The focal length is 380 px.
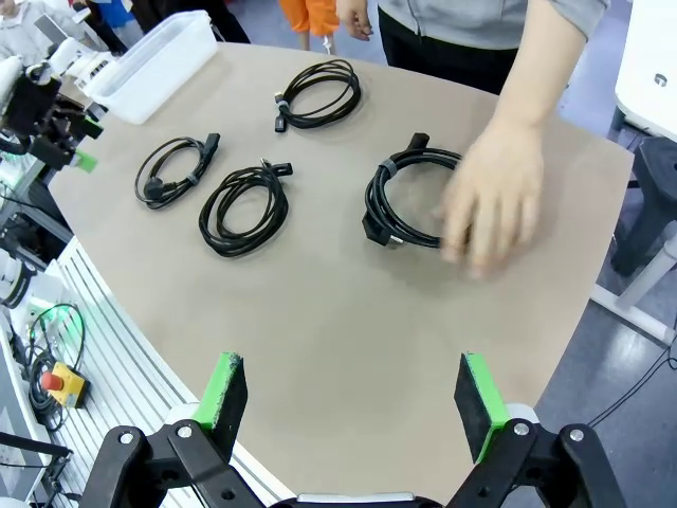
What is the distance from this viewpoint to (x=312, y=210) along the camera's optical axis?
0.517 m

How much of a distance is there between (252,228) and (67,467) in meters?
0.701

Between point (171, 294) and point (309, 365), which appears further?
point (171, 294)

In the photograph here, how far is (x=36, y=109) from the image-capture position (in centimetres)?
35.2

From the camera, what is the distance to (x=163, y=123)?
29.69 inches

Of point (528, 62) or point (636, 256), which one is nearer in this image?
point (528, 62)

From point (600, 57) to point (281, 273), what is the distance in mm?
2283

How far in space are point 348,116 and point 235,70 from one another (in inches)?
14.46

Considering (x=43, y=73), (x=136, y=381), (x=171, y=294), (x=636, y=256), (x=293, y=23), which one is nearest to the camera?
(x=43, y=73)

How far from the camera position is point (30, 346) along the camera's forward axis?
2.311 feet

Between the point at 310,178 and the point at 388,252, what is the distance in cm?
17.3

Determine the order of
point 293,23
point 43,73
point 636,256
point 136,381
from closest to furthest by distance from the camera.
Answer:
point 43,73, point 136,381, point 636,256, point 293,23

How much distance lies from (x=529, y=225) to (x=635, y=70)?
0.471 m

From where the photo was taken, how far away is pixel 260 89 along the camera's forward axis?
0.694m

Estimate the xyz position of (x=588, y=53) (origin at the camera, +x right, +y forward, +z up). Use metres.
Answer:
(1.448, 1.659, 1.212)

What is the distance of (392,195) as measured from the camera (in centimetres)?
49.1

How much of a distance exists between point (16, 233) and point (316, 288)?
2.483m

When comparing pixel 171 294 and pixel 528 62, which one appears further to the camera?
pixel 171 294

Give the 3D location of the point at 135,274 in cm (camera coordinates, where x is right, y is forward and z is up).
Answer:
(-33.5, 56.7, -2.2)

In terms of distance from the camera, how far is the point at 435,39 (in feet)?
2.057

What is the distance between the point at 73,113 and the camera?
0.437 meters

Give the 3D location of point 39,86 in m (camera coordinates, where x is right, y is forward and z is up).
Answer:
(-0.384, 0.341, 0.223)

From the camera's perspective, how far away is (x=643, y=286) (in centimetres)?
88.1
